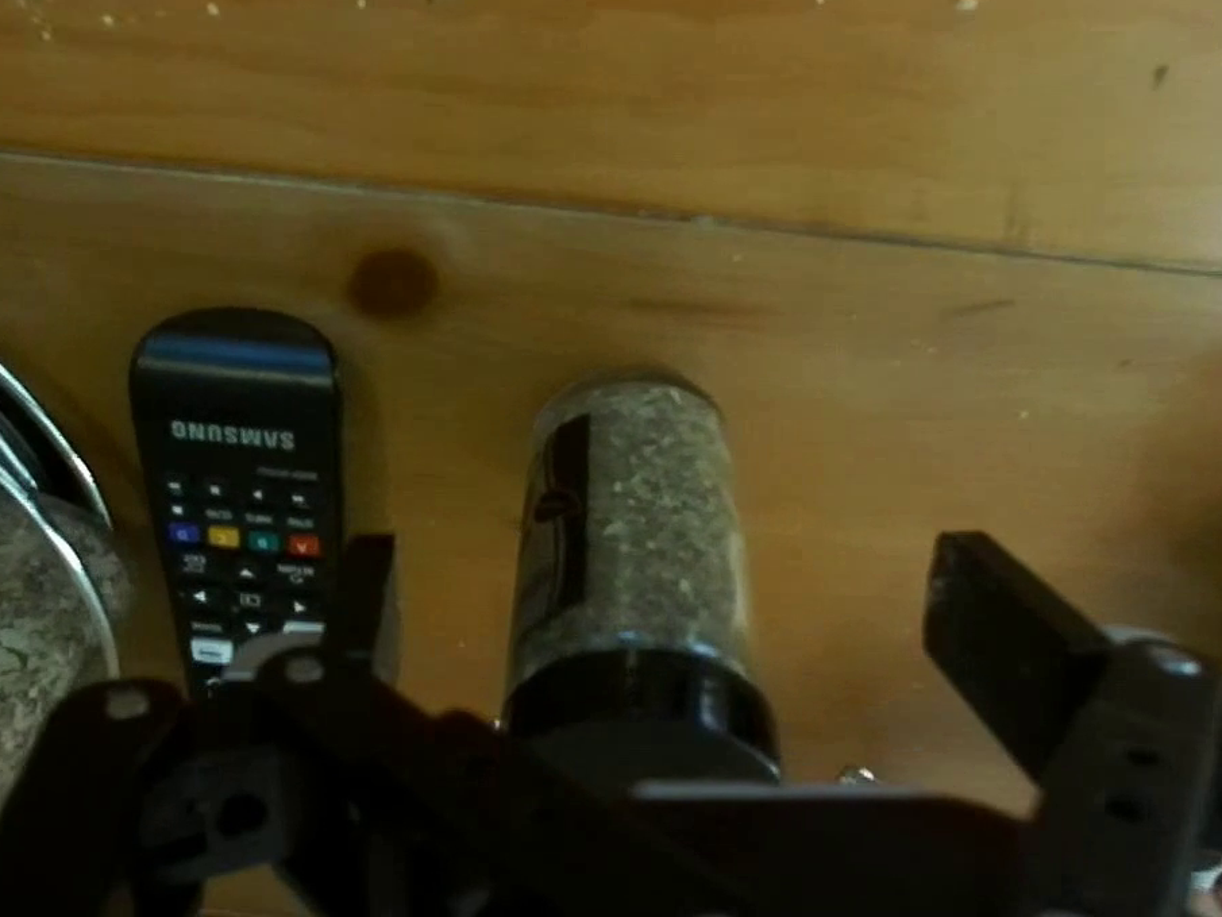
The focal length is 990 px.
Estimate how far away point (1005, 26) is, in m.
0.159
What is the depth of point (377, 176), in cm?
18.3
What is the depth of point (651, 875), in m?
0.074
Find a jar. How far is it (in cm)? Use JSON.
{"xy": [647, 524], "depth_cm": 16.6}
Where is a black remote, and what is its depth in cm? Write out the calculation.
Position in the image: (238, 486)
Edge pixels: (150, 509), (342, 477)
Size in the image = √((342 - 150)² + (509 - 477)²) = 195 px
Actual size ≈ 4.4 cm
Distance from the camera = focal length × actual size / size in the image = 990 × 4.4 / 195 = 22.3 cm
